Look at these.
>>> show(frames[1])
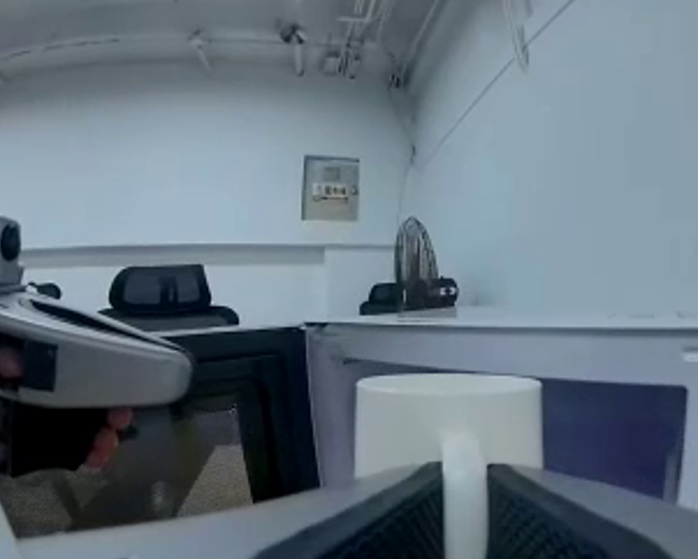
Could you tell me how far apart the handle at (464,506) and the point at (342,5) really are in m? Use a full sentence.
Taking depth into account, the handle at (464,506) and the point at (342,5) are 3.12 metres apart.

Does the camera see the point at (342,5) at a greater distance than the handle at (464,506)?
yes

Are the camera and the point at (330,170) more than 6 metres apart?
no

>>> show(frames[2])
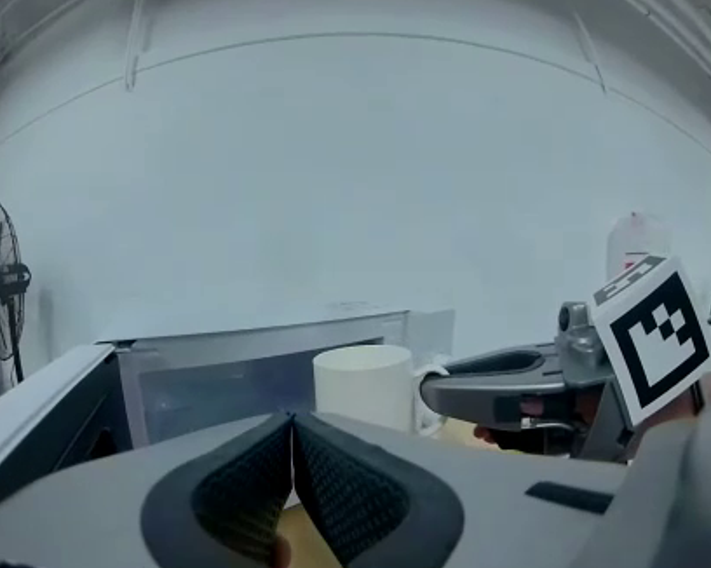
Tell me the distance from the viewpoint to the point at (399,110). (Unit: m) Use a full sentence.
The depth of the point at (399,110) is 0.99 metres.

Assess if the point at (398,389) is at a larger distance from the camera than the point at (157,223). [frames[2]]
no

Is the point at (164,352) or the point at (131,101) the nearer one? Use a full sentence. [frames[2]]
Checking the point at (164,352) against the point at (131,101), the one with less depth is the point at (164,352).

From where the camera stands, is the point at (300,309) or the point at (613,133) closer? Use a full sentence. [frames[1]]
Depth-wise, of the point at (300,309) and the point at (613,133), the nearer is the point at (613,133).

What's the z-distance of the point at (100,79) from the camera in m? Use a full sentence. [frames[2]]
The point at (100,79) lies at roughly 0.77 metres from the camera.

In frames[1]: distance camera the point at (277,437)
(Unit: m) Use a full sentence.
The camera depth at the point at (277,437) is 0.30 metres.

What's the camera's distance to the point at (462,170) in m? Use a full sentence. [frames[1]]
The depth of the point at (462,170) is 1.92 metres.

